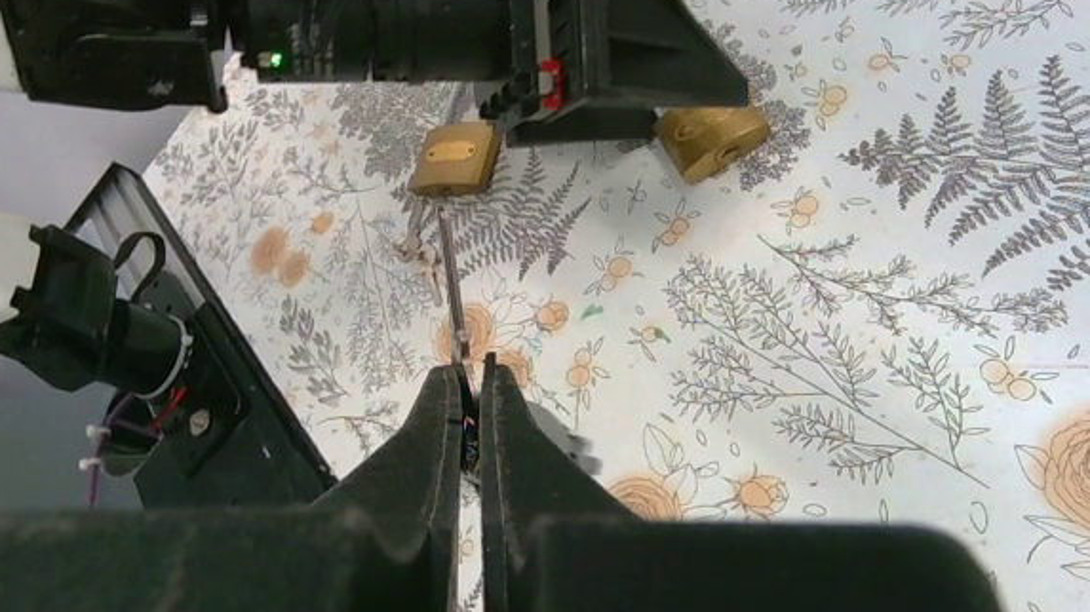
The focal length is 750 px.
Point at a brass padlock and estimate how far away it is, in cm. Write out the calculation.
Position in the image: (702, 139)
Edges: (667, 154), (756, 110)
Span in the image = √((756 − 667)² + (154 − 110)²) = 99 px
True span ≈ 4.7 cm
Distance = focal length × true span / span in the image = 750 × 4.7 / 99 = 35.6 cm
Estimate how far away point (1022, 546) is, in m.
0.25
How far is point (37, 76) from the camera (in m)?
0.29
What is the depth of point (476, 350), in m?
0.42
